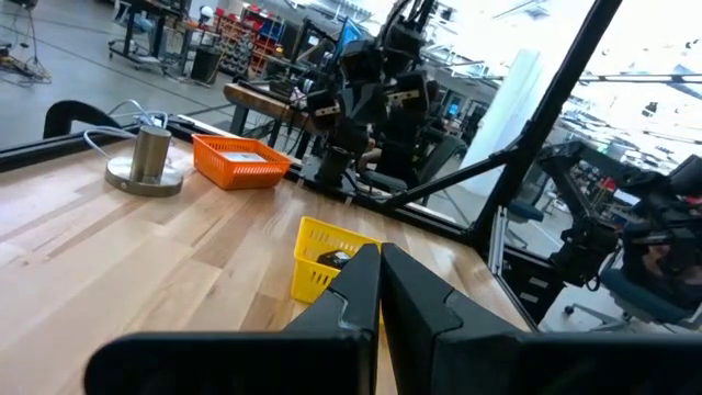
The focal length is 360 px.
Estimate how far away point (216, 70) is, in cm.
453.0
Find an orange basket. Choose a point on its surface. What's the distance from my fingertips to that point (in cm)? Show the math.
Where the fingertips would meet: pixel (386, 262), depth ~ 11.0 cm
Orange basket: pixel (233, 175), depth ~ 59.0 cm
Forward = object depth - fingertip depth = 59.0 - 11.0 = 48.0 cm
Right of the fingertips ~ -21.0 cm
Down from the fingertips ~ -6.2 cm
Distance = sqrt(forward**2 + right**2 + down**2) = sqrt(48.0**2 + (-21.0)**2 + (-6.2)**2) = 52.8 cm
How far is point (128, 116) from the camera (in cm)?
64.3
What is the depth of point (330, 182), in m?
0.788
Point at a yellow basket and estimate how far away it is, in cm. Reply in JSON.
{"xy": [323, 237], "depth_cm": 49.1}
